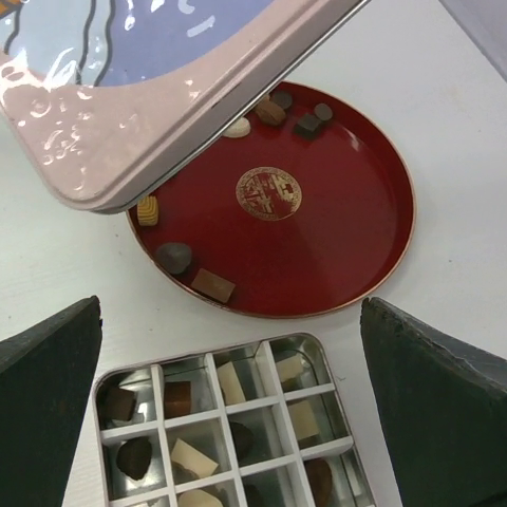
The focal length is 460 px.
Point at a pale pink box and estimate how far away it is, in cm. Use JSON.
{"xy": [123, 78], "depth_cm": 13.6}
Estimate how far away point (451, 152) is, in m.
0.547
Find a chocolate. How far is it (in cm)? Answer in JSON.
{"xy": [135, 451], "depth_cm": 33.2}
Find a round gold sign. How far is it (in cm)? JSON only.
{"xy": [268, 192], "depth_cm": 49.2}
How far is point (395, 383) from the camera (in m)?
0.116
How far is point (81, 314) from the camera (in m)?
0.128
